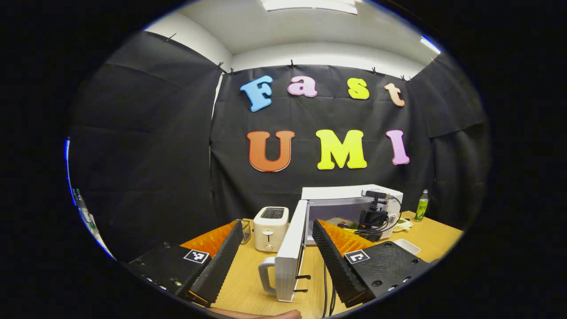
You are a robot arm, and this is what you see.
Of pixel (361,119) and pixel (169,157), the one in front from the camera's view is pixel (169,157).
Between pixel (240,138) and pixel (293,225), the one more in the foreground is pixel (293,225).
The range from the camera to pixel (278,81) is 92 centimetres.
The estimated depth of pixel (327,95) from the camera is 88 centimetres.
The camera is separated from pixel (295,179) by 84 centimetres.
